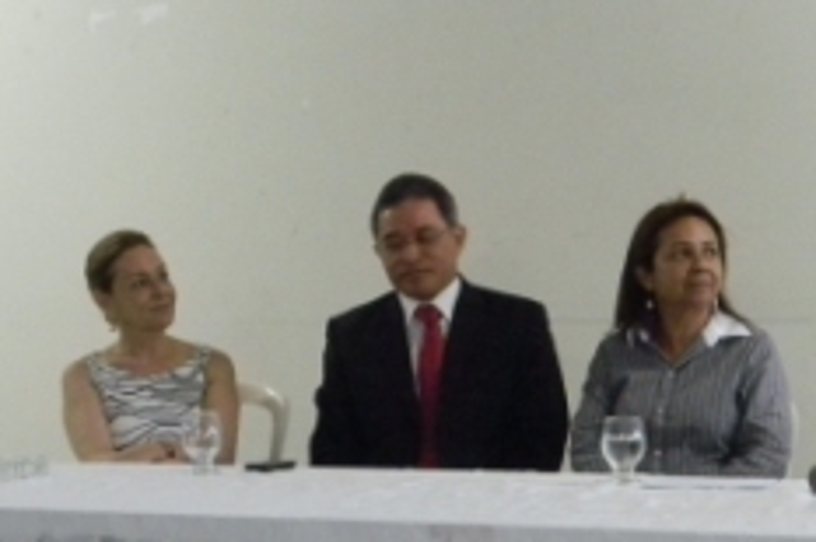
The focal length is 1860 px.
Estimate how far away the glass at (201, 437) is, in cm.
374.0
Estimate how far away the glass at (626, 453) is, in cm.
337.0
